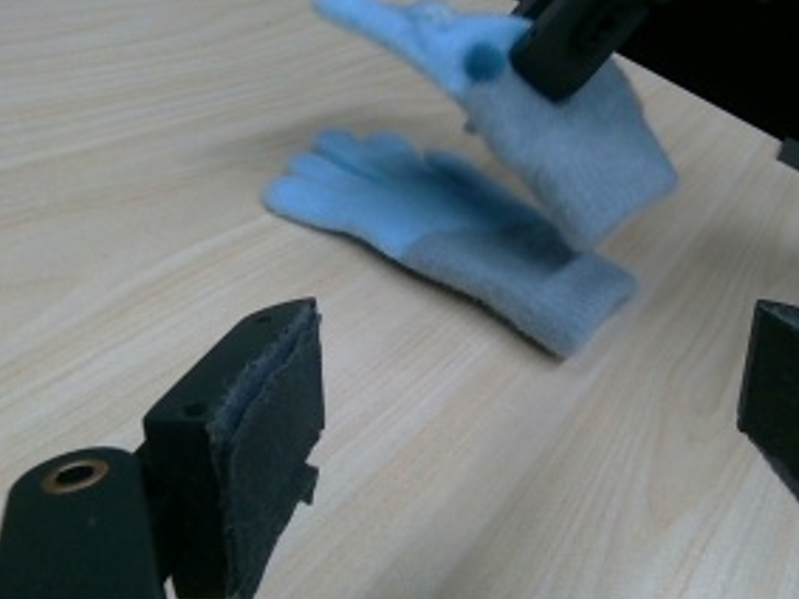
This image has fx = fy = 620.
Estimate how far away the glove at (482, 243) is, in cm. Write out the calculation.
Real span ≈ 13.1 cm
Endpoints: (304, 153), (611, 309)
Apparent span = √((611 − 304)² + (309 − 153)²) = 344 px
Distance = focal length × real span ÷ apparent span = 620 × 13.1 ÷ 344 = 23.6 cm
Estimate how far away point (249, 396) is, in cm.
7.1
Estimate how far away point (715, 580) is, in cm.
16.1
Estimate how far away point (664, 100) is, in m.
0.419
